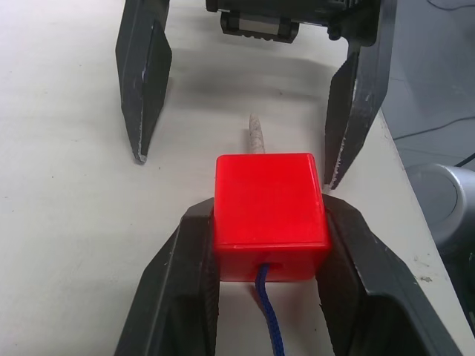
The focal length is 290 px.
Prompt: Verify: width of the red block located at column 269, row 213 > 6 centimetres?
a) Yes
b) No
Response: b

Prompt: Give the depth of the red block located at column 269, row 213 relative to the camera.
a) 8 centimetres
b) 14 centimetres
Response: a

